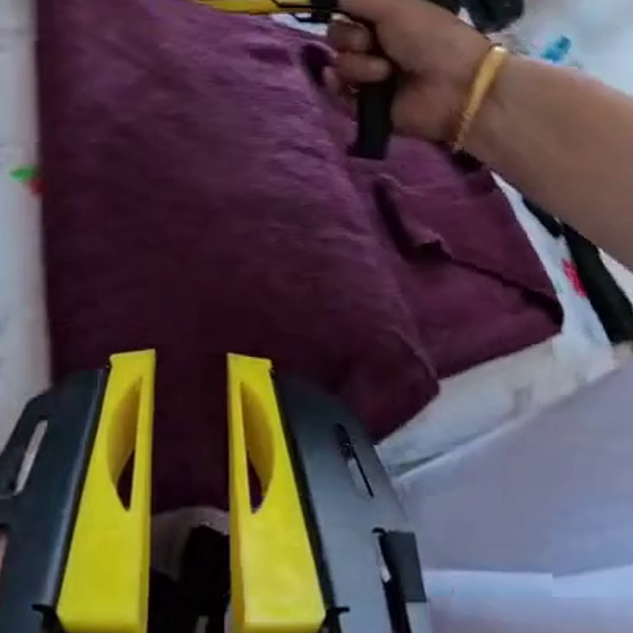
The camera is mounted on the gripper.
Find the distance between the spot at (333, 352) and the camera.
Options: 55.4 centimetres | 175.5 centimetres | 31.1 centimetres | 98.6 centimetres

31.1 centimetres

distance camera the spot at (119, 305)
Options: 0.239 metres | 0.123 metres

0.239 metres

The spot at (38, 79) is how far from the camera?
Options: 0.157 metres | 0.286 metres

0.286 metres

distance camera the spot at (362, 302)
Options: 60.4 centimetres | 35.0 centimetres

35.0 centimetres

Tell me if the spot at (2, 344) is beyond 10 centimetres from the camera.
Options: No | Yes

Yes

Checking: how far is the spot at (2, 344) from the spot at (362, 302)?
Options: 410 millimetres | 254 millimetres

254 millimetres

